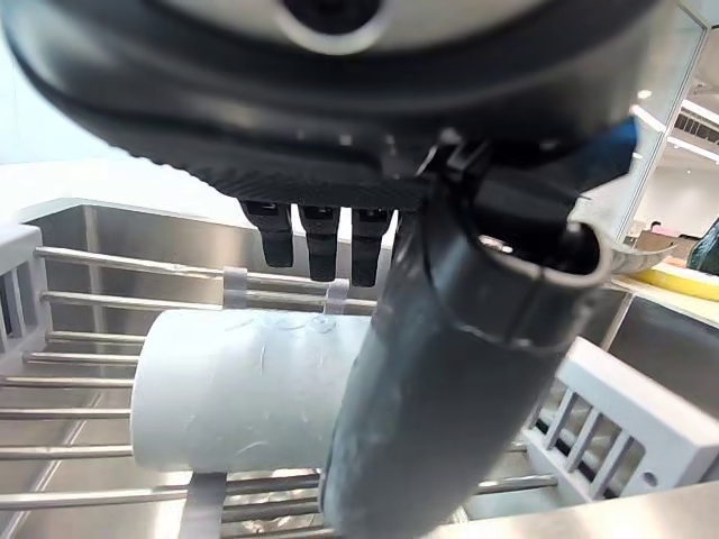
<question>Pixel x=398, y=402 vs pixel x=231, y=52: is the first one nearer the camera? Yes or no?</question>
<answer>no</answer>
<question>From this vantage point, how far off is pixel x=211, y=450 (cm)? Leave out the unit.</question>
<answer>13.2</answer>
<question>Which lies at a shorter distance from the camera: pixel x=145, y=485 or pixel x=290, y=455?</question>
<answer>pixel x=290, y=455</answer>
<question>What's the distance from my viewpoint to pixel x=428, y=179 (cm)? Leave out the unit.</question>
<answer>7.0</answer>
<question>Quick one: depth of pixel x=292, y=502 (cm)? Leave out the unit.</question>
<answer>12.9</answer>
<question>I'd like to know the distance between pixel x=211, y=450 and pixel x=145, y=485. Report lengths in cm. Leave out the unit.</question>
<answer>7.9</answer>
